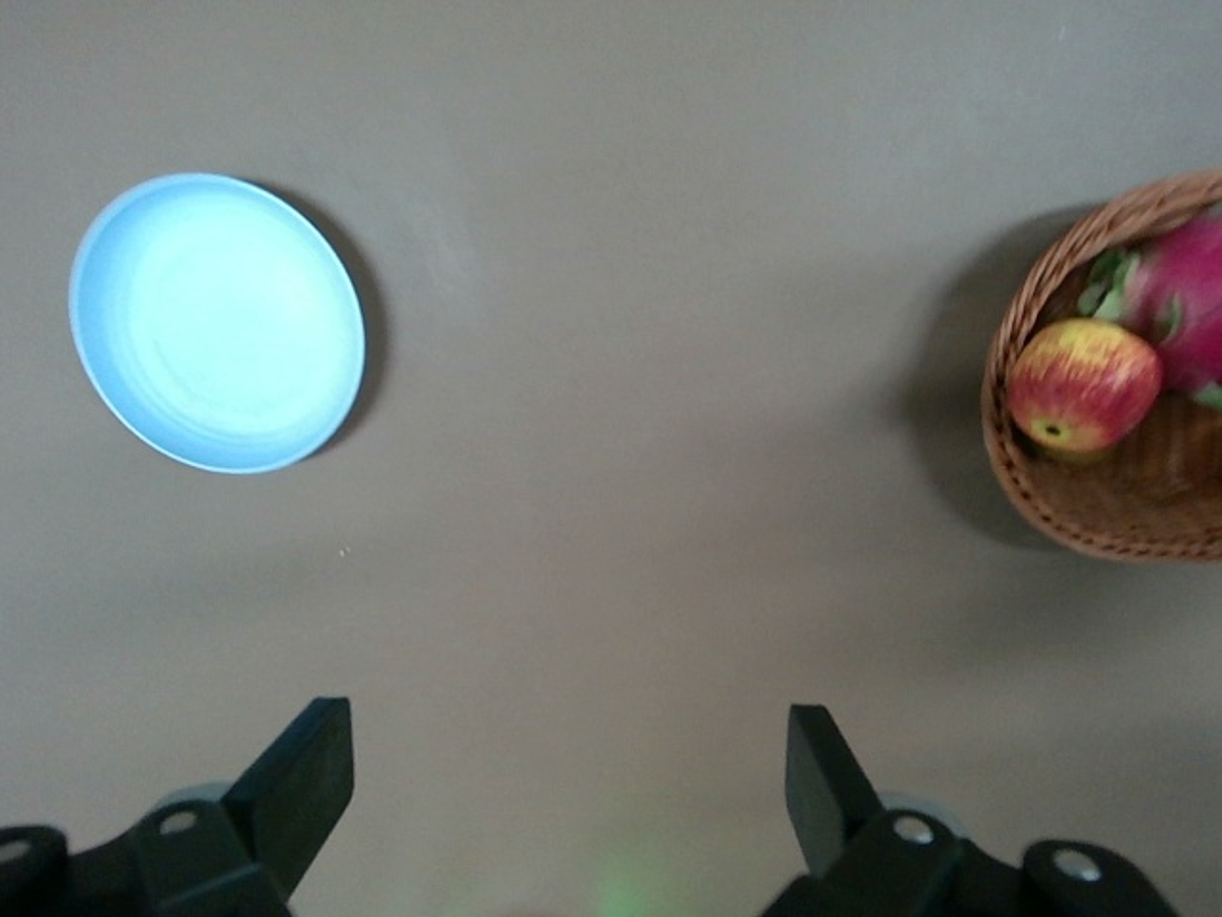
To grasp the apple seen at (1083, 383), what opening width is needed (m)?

0.070 m

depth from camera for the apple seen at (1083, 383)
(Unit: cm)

39.9 cm

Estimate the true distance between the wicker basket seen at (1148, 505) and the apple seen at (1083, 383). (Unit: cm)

17.5 cm

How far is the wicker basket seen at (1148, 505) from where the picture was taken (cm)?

50.9 cm

